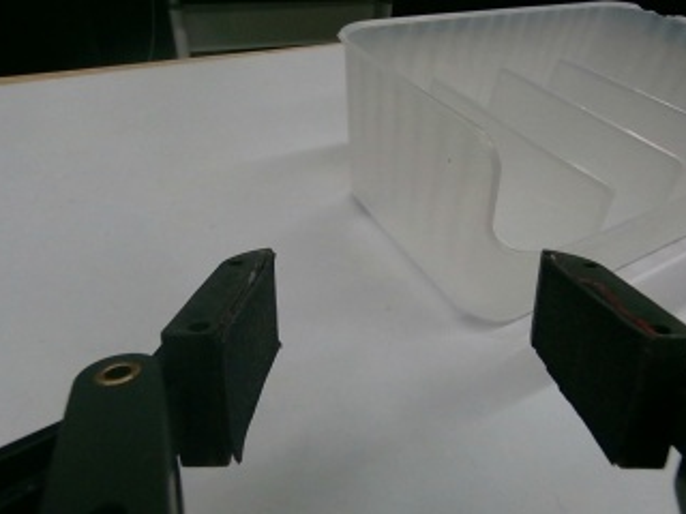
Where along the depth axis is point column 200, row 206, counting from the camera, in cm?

It's about 26.8 cm away.

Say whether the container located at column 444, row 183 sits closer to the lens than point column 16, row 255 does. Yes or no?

Yes.

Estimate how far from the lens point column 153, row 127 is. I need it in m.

0.332 m from the camera.

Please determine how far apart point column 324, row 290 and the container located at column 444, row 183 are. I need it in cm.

My estimate is 7.8 cm.

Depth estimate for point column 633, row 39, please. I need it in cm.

The camera is 30.5 cm from point column 633, row 39.

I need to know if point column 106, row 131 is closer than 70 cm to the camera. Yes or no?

Yes.

